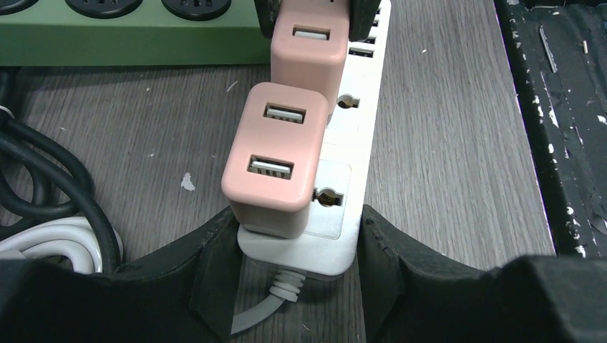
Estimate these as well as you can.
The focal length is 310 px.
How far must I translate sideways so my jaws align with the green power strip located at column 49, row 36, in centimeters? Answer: left 12.2 centimeters
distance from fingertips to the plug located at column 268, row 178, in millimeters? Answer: roughly 68 millimeters
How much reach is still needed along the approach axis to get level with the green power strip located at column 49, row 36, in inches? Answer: roughly 2.6 inches
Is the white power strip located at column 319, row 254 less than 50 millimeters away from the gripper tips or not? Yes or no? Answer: yes
